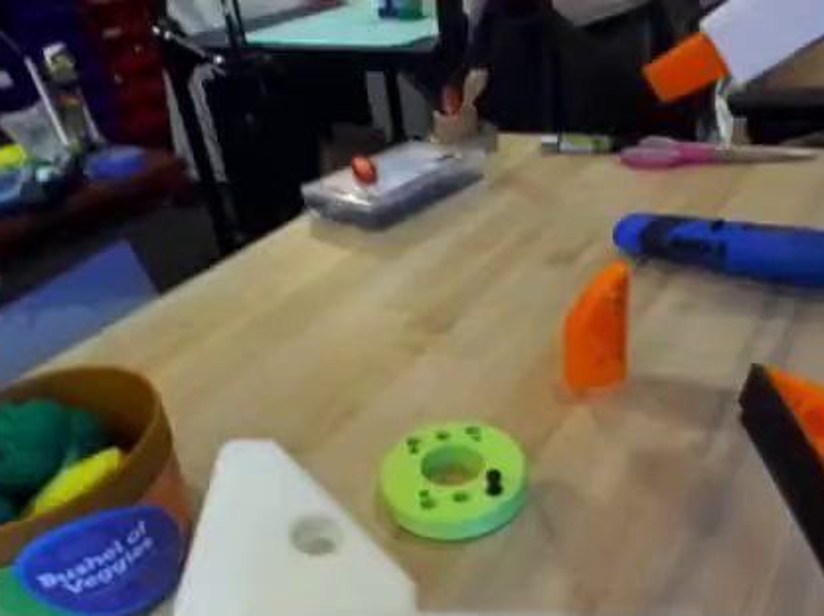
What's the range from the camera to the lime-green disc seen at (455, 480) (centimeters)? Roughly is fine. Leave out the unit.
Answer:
44
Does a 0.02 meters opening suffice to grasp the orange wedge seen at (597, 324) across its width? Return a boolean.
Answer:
False
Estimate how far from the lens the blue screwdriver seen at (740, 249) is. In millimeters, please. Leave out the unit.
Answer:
585
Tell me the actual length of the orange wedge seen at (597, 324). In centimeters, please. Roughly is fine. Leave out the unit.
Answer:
8
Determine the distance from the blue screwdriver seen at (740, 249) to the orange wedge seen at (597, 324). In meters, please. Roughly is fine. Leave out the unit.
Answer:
0.19
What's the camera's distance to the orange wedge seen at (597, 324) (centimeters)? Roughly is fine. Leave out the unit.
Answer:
48
